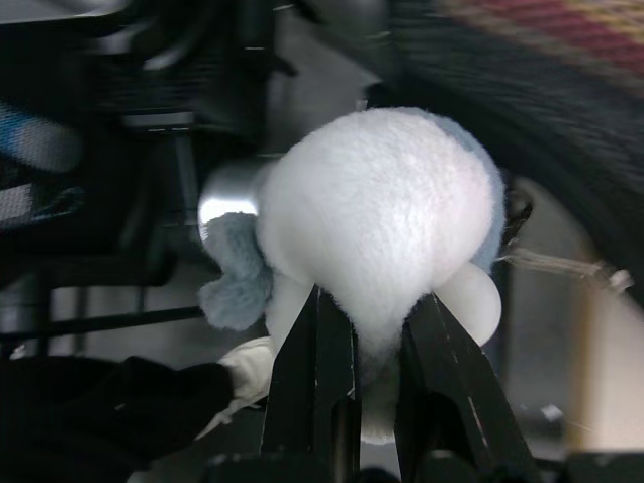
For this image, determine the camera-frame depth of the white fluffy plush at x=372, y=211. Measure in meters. 0.073
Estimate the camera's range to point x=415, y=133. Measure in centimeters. 8.0
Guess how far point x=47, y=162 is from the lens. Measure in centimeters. 44.0
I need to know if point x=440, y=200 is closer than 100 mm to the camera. yes
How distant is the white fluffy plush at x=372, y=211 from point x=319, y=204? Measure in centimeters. 1.1
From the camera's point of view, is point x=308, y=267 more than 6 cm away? yes
